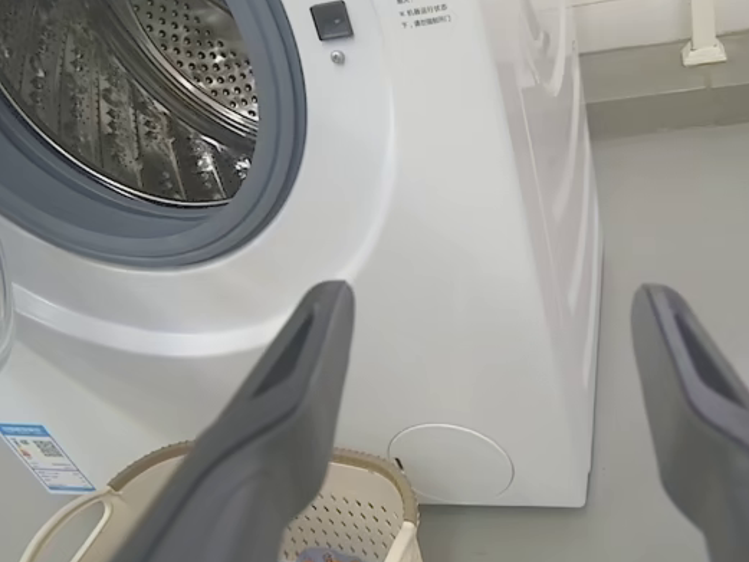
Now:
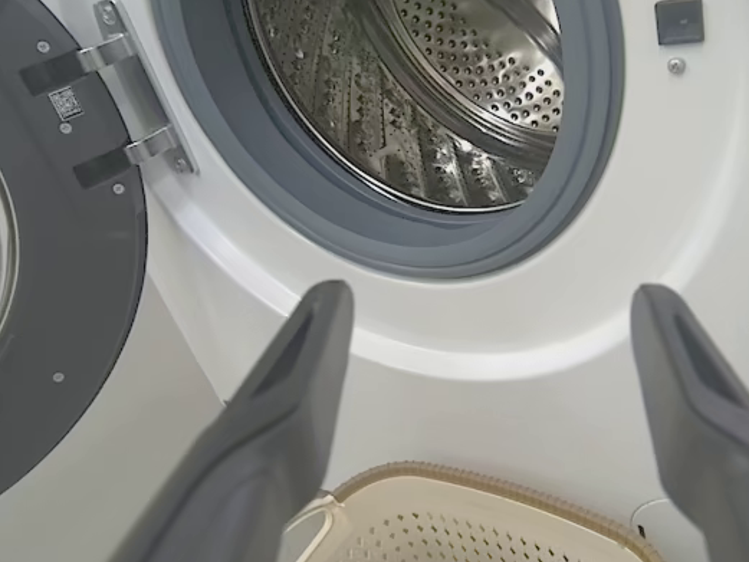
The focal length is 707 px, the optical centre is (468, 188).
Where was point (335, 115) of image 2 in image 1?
[85, 130]
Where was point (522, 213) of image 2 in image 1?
[241, 198]
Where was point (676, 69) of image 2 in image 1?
[338, 60]
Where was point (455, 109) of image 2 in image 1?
[211, 117]
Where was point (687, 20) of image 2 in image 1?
[339, 20]
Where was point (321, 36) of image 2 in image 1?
[61, 55]
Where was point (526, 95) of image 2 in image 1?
hidden
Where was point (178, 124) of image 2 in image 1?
out of view
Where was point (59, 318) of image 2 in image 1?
out of view
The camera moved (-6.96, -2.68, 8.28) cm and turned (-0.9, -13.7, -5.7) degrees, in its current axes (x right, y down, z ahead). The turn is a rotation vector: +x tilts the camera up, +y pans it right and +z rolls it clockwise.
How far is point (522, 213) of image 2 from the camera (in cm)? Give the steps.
Match in image 1: (241, 198)
Lens distortion: small
Corrected for the turn = (241, 198) rotated by (0.9, 13.7, 5.7) degrees = (418, 173)
Disparity in x = 418 - 522 = -104 px
Pixels from centre = 418 - 468 = -50 px
Depth = (focal length × move right - pixels from centre × move ahead) / disparity = (707 × (-6.96) - (-50) × 8.28) / (-104) = (-4920.72 - (-414)) / (-104) = -4506.72 / (-104) = 43.3 cm
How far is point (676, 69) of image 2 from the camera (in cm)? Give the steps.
Match in image 1: (338, 60)
Lens distortion: small
Corrected for the turn = (338, 60) rotated by (0.9, 13.7, 5.7) degrees = (522, 46)
Disparity in x = 522 - 676 = -154 px
Pixels from centre = 522 - 468 = 54 px
Depth = (focal length × move right - pixels from centre × move ahead) / disparity = (707 × (-6.96) - 54 × 8.28) / (-154) = (-4920.72 - 447.12) / (-154) = -5367.84 / (-154) = 34.9 cm
